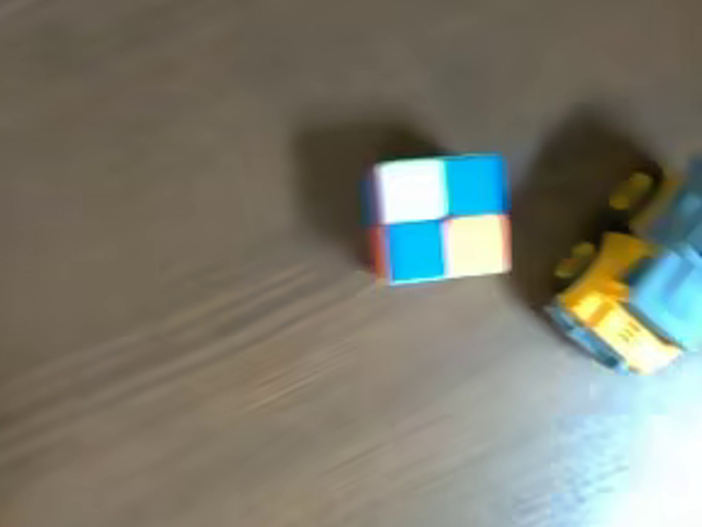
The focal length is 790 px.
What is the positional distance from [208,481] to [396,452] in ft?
0.30

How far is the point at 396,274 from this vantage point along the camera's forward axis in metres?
0.33

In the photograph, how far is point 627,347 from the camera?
350mm

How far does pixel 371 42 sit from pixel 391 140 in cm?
4.6

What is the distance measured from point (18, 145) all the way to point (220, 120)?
0.293ft

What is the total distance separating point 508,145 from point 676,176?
79 millimetres

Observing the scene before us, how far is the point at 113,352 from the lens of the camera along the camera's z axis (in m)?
0.37

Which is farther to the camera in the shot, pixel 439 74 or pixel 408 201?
pixel 439 74

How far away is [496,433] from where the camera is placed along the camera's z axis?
389mm

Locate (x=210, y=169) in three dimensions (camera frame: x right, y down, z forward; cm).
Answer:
(-6.4, -4.3, 36.9)

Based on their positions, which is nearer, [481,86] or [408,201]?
[408,201]

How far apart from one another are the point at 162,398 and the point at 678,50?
0.30 m

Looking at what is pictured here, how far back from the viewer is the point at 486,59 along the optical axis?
0.38 m

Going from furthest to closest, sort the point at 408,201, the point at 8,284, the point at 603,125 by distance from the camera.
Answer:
the point at 603,125, the point at 8,284, the point at 408,201

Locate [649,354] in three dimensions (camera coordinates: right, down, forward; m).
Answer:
(0.135, 0.041, 0.348)

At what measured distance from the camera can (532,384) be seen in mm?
390

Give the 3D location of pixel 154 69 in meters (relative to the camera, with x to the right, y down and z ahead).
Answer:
(-0.088, -0.087, 0.364)

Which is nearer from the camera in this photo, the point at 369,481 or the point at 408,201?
the point at 408,201

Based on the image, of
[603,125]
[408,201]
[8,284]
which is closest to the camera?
[408,201]

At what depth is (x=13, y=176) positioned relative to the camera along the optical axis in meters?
0.36

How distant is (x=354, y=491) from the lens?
0.38m

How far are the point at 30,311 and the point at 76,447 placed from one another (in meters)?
0.07

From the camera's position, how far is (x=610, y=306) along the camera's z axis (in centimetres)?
34.4
